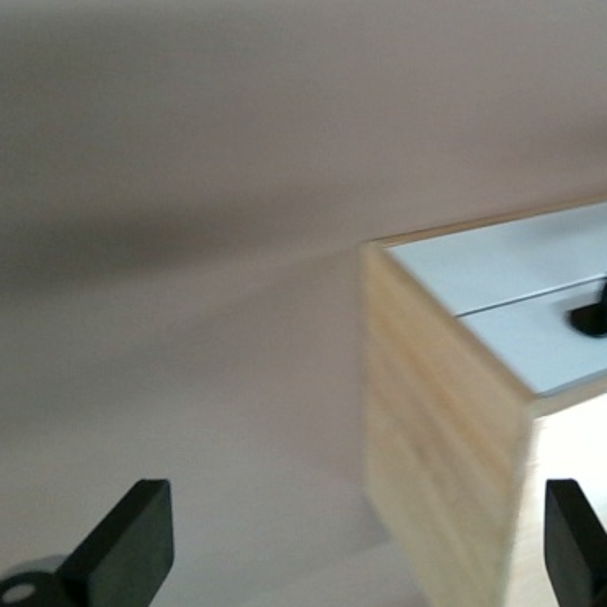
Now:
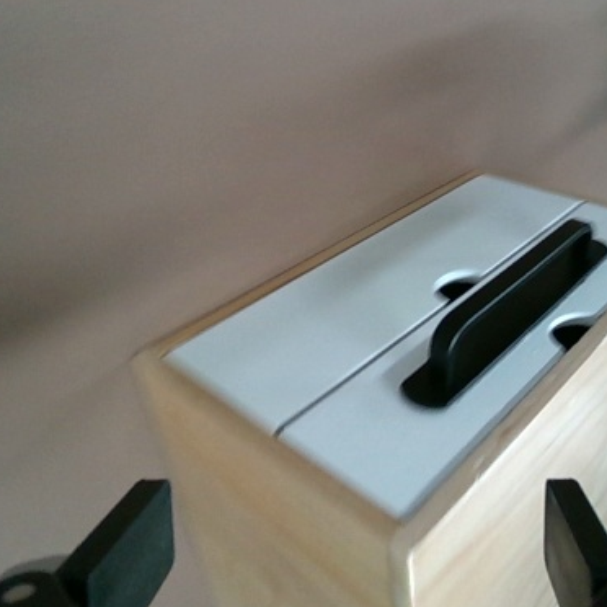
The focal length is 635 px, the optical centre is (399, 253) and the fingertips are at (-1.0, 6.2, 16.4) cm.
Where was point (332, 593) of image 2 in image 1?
[466, 456]
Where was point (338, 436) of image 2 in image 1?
[505, 332]
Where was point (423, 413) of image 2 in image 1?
[580, 336]
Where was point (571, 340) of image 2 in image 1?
out of view
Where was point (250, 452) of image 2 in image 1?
[434, 324]
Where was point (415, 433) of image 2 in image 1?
[569, 346]
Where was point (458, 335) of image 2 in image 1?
out of view
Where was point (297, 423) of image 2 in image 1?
[475, 315]
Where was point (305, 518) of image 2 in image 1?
[463, 384]
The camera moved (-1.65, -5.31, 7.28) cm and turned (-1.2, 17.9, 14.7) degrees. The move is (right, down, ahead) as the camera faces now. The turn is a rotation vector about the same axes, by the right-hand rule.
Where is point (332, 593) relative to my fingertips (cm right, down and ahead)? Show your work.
In image 1: (466, 456)
Lens distortion: small
Without the rotation = (466, 456) rotated by (1.2, -17.9, -14.7) degrees = (316, 444)
Disparity in y = 444 - 593 = -149 px
Pixels from centre = 444 - 253 = 191 px
Depth = (focal length * move down - pixels from centre * move ahead) / disparity = (635 * (-5.31) - 191 * 7.28) / (-149) = (-3371.85 - 1390.48) / (-149) = -4762.33 / (-149) = 32.0 cm
Right of the camera = (x - centre x) * depth / focal length = (332 - 399) * 32.0 / 635 = -3.4 cm
Down from the camera = (y - centre y) * depth / focal length = (593 - 253) * 32.0 / 635 = 17.1 cm
Offset = (right, down, depth) - fingertips = (-3.4, 17.1, 32.0) - (-1.0, 6.2, 16.4) = (-2.4, 10.9, 15.6) cm
Is that point where the fingertips would close? no
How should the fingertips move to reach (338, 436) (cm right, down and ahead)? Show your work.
In image 1: (505, 332)
Lens distortion: small
Without the rotation = (505, 332) rotated by (1.2, -17.9, -14.7) degrees = (322, 314)
Disparity in y = 314 - 436 = -122 px
Pixels from centre = 314 - 253 = 61 px
Depth = (focal length * move down - pixels from centre * move ahead) / disparity = (635 * (-5.31) - 61 * 7.28) / (-122) = (-3371.85 - 444.08) / (-122) = -3815.93 / (-122) = 31.3 cm
Right of the camera = (x - centre x) * depth / focal length = (338 - 399) * 31.3 / 635 = -3.0 cm
Down from the camera = (y - centre y) * depth / focal length = (436 - 253) * 31.3 / 635 = 9.0 cm
Offset = (right, down, depth) - fingertips = (-3.0, 9.0, 31.3) - (-1.0, 6.2, 16.4) = (-2.0, 2.8, 14.9) cm
Is that point where the fingertips would close? no
